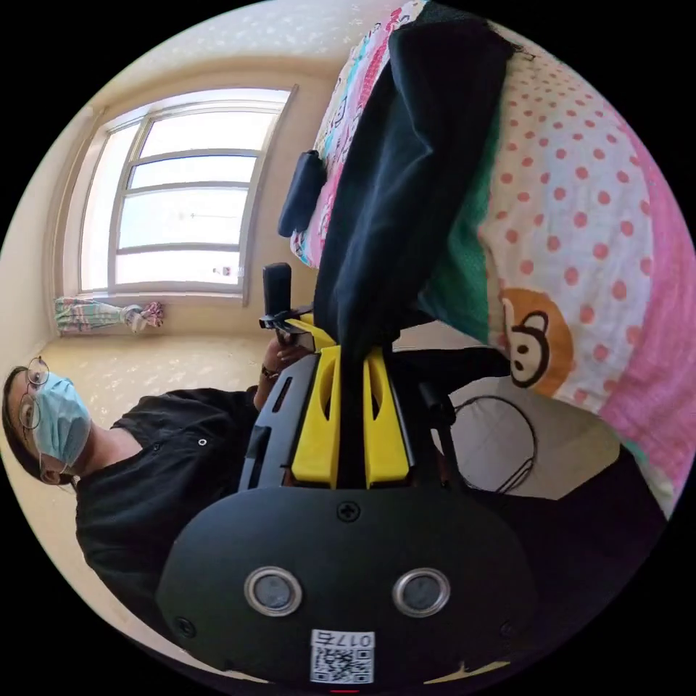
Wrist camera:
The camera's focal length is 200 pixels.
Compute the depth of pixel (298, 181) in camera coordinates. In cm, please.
Somewhere near 52.9 centimetres.

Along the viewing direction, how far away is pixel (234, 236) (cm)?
133.0 centimetres.

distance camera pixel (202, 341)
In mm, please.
That's 1347 millimetres.

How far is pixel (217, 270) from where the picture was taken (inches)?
That's 54.3 inches.

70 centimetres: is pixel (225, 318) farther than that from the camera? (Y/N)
Y

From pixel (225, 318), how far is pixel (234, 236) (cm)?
Looks like 67.9 centimetres.

